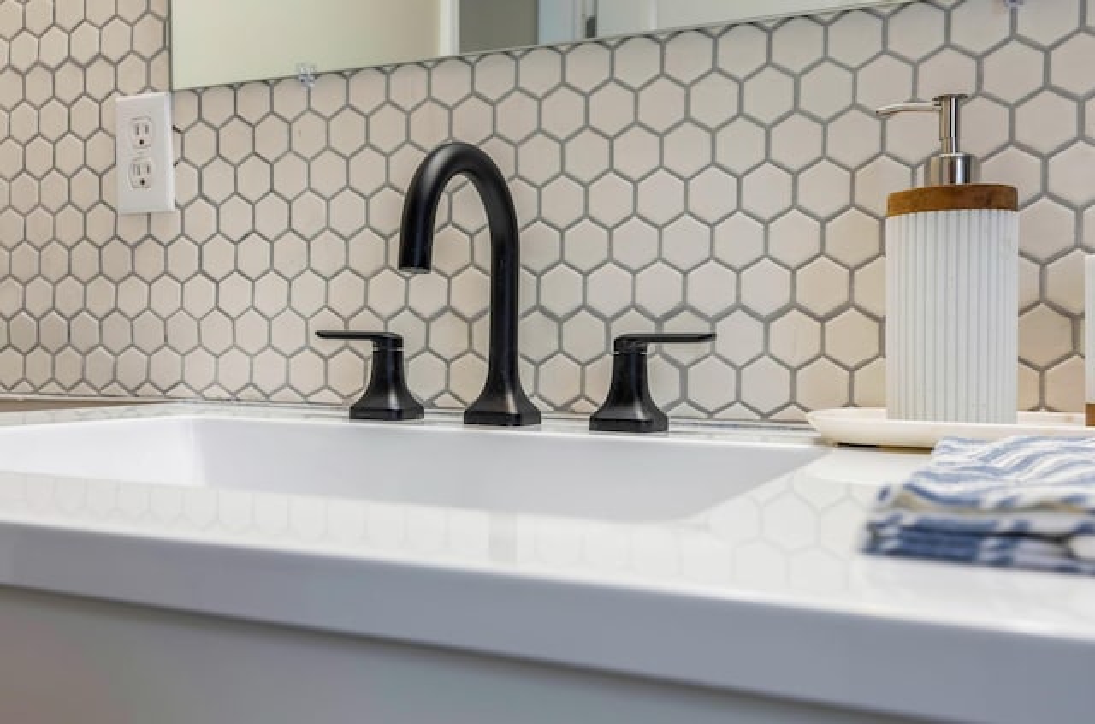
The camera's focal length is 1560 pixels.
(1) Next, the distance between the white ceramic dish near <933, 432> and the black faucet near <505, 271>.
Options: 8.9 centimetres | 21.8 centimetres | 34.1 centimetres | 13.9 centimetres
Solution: 34.1 centimetres
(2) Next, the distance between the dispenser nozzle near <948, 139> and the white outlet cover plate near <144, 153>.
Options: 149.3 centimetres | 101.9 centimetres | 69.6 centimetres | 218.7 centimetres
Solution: 69.6 centimetres
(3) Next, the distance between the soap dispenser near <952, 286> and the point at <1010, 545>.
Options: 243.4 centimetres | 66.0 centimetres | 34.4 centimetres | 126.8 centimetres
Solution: 34.4 centimetres
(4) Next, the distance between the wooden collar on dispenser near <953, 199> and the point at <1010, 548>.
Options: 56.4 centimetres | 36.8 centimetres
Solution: 36.8 centimetres
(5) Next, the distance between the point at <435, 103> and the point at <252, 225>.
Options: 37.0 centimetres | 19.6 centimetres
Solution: 19.6 centimetres
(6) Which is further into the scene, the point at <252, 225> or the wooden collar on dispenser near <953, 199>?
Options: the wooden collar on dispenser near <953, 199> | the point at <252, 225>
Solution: the point at <252, 225>
